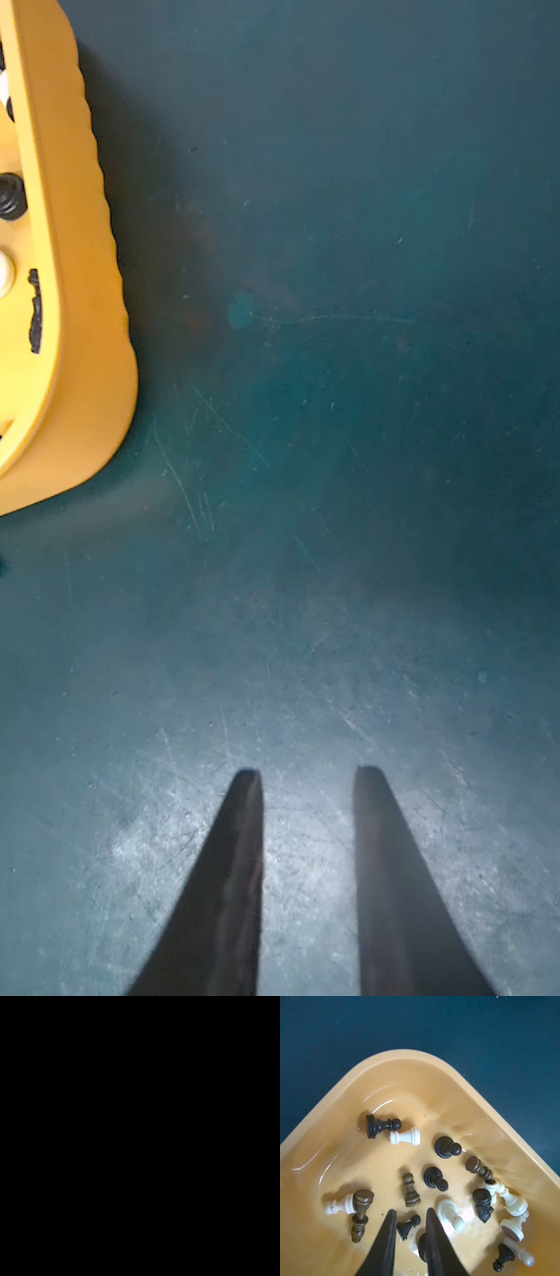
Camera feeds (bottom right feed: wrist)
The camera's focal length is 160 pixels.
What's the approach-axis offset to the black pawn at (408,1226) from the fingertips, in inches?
about 1.3 inches
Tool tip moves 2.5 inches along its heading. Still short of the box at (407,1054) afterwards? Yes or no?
no
